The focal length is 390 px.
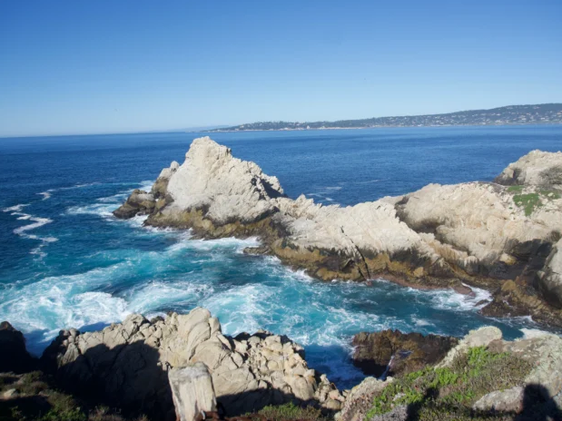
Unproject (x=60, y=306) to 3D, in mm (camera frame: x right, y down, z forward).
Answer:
(-16131, 7006, 28488)

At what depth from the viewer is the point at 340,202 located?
54.7m

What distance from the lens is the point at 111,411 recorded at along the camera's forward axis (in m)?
14.8

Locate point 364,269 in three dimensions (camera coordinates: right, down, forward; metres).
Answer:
(7.20, 5.05, 33.16)

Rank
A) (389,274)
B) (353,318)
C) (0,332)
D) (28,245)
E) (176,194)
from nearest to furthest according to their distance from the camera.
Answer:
(0,332)
(353,318)
(389,274)
(28,245)
(176,194)

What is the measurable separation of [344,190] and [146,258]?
119 ft

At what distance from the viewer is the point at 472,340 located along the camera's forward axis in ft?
44.2

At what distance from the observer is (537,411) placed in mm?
8410

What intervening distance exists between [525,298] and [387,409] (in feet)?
74.7

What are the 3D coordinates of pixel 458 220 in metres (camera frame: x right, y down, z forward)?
(15.81, 0.86, 34.18)

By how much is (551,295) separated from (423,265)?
9.00m

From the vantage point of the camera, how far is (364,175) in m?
78.2

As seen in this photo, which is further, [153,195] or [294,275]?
[153,195]

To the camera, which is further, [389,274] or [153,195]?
[153,195]

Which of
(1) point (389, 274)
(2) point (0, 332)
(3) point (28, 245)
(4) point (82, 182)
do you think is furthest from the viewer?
(4) point (82, 182)

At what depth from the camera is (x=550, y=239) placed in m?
31.0

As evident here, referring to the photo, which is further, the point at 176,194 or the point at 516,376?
the point at 176,194

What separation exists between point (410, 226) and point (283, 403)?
25122 mm

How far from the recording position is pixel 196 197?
154 feet

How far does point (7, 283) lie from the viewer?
32.0 metres

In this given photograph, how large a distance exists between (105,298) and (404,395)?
25255mm

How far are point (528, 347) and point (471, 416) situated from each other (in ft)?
14.1

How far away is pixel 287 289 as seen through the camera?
31166mm
